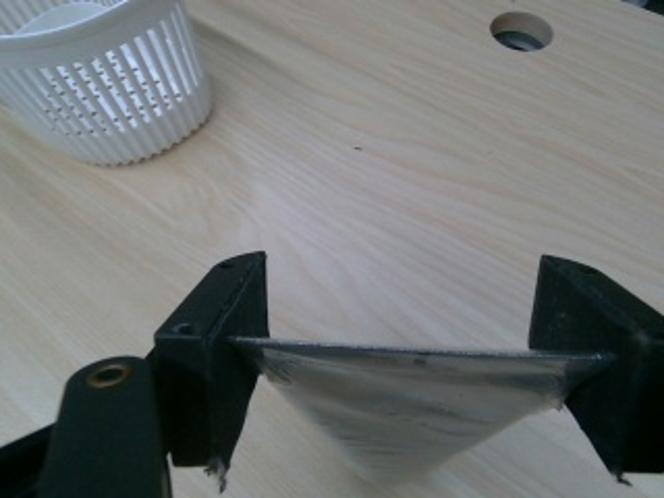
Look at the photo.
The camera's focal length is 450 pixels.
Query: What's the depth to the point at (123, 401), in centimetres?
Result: About 6.2 cm
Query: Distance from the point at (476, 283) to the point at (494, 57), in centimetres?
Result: About 19.3 cm
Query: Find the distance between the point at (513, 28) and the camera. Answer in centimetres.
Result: About 36.6 cm
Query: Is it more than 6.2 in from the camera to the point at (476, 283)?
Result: Yes
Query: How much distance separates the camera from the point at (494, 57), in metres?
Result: About 0.338 m
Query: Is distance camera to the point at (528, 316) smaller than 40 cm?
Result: Yes
